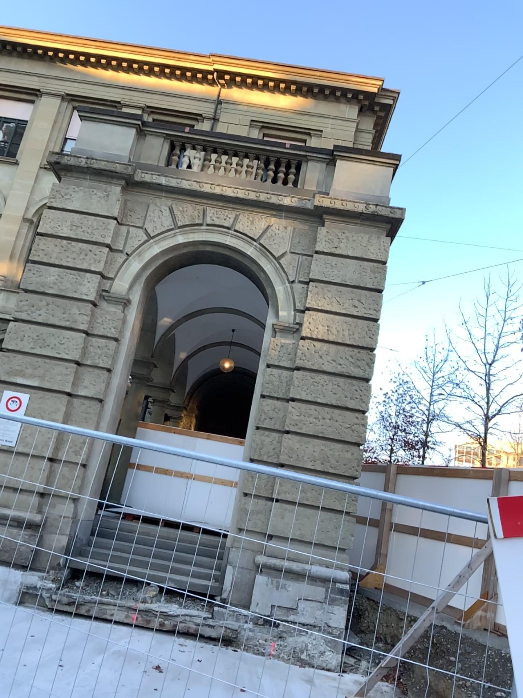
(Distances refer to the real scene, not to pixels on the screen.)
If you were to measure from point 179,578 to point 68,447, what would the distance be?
915 millimetres

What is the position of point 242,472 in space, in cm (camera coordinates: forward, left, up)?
(271, 8, -61)

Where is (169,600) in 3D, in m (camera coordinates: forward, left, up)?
(2.63, 0.42, -1.17)

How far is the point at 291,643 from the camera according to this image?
8.06ft

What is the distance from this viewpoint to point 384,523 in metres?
2.47

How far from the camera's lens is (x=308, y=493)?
8.46 feet

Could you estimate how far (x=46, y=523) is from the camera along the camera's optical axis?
2.95m

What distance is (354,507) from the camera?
2.51 m

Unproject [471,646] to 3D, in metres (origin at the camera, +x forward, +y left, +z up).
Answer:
(2.25, -0.82, -1.18)

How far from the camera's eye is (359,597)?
7.97ft

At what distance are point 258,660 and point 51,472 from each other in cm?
139

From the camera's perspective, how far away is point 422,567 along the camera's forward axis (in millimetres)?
2371

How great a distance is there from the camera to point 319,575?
8.14ft

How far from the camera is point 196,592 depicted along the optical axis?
8.60 feet
